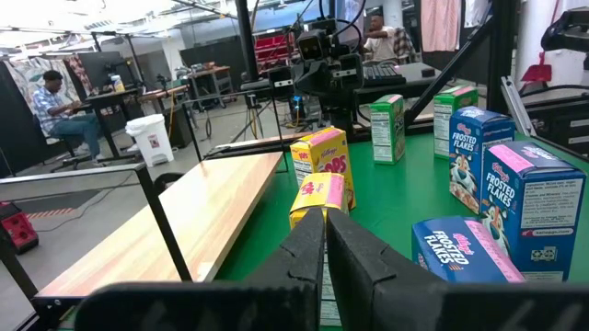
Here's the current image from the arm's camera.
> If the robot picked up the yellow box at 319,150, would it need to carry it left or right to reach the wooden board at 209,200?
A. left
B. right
A
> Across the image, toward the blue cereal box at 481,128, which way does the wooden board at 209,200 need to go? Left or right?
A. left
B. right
B
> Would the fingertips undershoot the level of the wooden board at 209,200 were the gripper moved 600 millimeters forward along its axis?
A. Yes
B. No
B
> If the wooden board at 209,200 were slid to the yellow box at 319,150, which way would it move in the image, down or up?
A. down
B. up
B
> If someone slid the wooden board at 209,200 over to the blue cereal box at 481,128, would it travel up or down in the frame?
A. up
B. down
A
